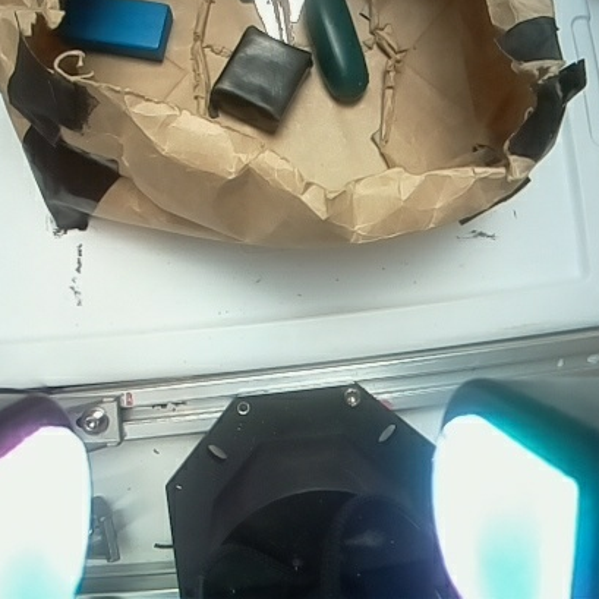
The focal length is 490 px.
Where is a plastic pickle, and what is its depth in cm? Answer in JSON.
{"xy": [336, 38], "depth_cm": 27.1}
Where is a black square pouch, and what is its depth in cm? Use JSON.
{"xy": [262, 75], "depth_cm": 27.2}
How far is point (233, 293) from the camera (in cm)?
28.4
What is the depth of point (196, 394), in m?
0.282
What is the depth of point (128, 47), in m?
0.285
